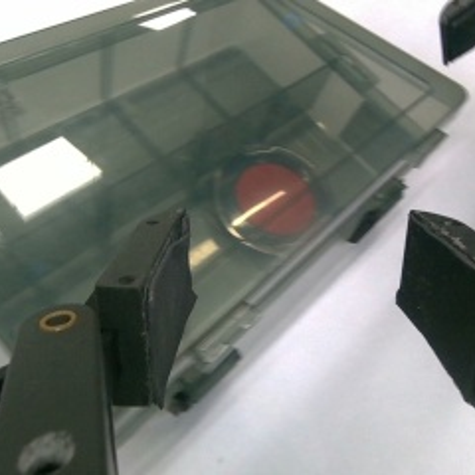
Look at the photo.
the red disc span across (centimetres): 4.0
